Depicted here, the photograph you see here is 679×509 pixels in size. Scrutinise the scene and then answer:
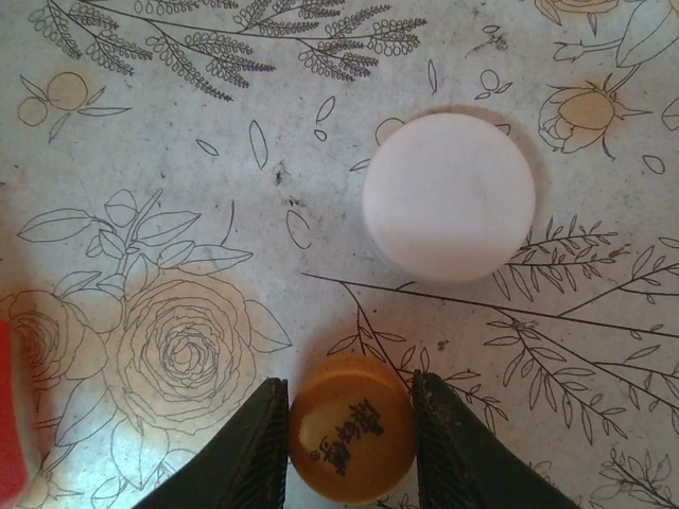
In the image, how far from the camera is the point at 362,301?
10.3 centimetres

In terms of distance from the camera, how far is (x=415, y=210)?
93 mm

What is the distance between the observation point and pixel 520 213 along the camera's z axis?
9.2 centimetres

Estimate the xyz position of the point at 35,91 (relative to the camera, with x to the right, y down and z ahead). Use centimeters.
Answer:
(-8.3, -4.6, 11.2)

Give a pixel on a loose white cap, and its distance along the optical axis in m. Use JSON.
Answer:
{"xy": [448, 195], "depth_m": 0.093}

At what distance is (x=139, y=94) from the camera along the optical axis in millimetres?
110

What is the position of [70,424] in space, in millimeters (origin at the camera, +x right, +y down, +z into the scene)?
(-70, 43, 106)

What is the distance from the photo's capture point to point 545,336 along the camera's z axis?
0.329ft

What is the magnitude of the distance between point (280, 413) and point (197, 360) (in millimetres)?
33

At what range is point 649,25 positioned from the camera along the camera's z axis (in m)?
0.103

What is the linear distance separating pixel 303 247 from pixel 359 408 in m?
0.041

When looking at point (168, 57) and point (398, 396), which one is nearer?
point (398, 396)

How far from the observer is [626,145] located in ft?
0.334

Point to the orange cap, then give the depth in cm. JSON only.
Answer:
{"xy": [350, 429], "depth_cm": 8.7}

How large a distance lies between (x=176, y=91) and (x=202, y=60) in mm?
11

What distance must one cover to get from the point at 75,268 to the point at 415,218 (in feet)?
0.291

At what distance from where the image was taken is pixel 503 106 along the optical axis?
0.341ft
